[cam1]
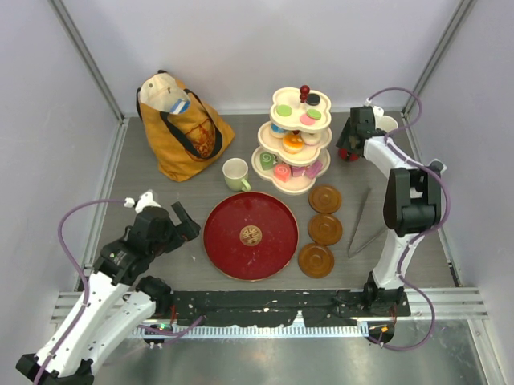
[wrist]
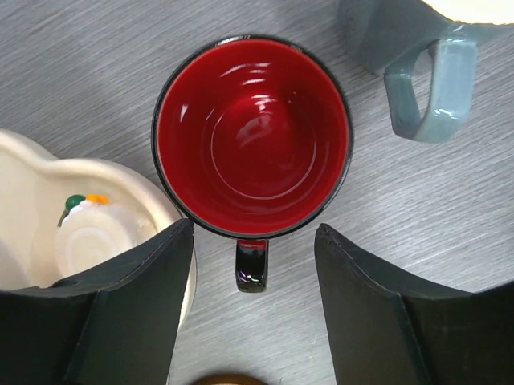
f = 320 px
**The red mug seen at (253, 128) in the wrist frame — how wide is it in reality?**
Looks like 8.8 cm.

